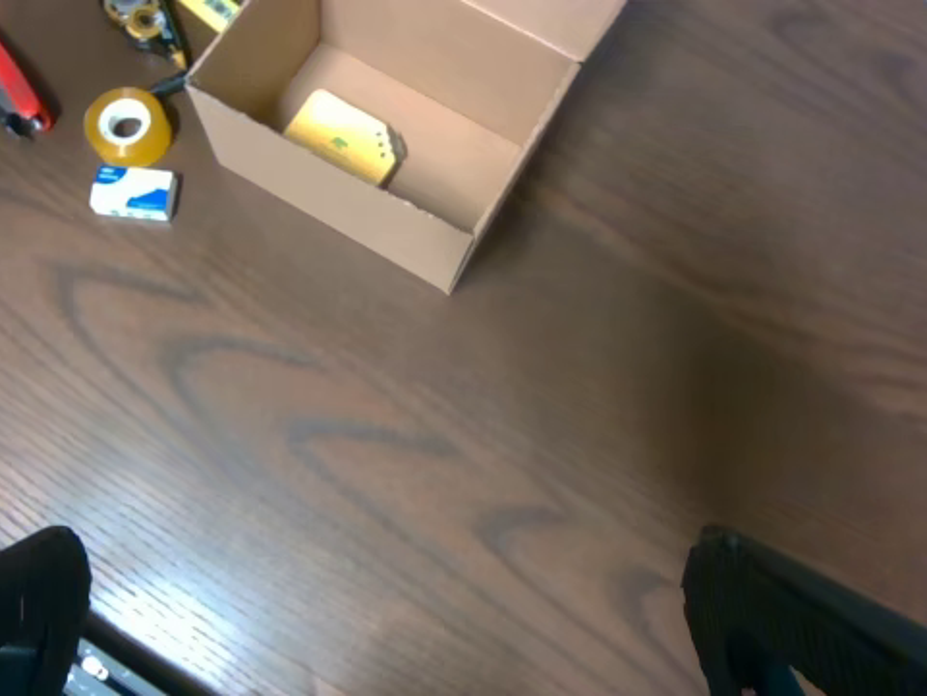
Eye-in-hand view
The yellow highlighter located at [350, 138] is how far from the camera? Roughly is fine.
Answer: Approximately 0.44 meters
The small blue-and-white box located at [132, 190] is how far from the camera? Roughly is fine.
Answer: Approximately 0.43 meters
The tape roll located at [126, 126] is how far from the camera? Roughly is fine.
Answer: Approximately 0.45 meters
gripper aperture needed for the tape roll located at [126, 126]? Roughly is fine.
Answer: Approximately 0.06 meters
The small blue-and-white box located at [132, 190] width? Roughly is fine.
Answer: Approximately 0.03 meters
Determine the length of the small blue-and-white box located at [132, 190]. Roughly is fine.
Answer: Approximately 0.06 meters
